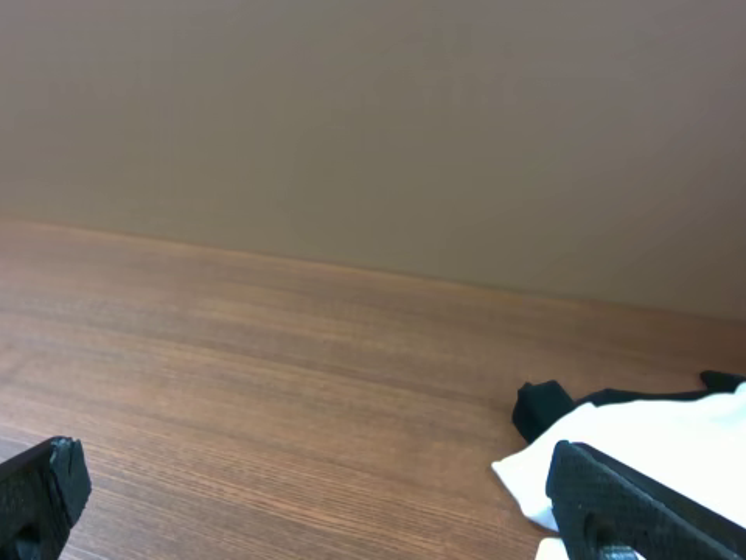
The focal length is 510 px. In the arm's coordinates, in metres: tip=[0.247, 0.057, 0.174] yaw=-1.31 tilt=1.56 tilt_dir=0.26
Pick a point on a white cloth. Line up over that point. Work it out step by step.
White cloth: pixel (725, 445)
Where the gripper would land: below the picture
Offset right in the picture ≈ 0.272 m
Offset up in the picture ≈ 0.182 m
Picture right, in the arm's axes = (cos(yaw), sin(yaw)) = (cos(-1.31), sin(-1.31)) = (0.258, -0.966)
Picture up, in the arm's axes = (-sin(yaw), cos(yaw)) = (0.966, 0.258)
Move = offset right × picture right + offset up × picture up = 0.272 × (0.258, -0.966) + 0.182 × (0.966, 0.258) = (0.246, -0.216) m
Target = tip + move = (0.247, 0.057) + (0.246, -0.216) = (0.493, -0.159) m
Distance to move = √(0.246² + (-0.216)²) = 0.327 m
Lined up to begin with (within 0.02 m)? 0.327 ≥ 0.02, so no
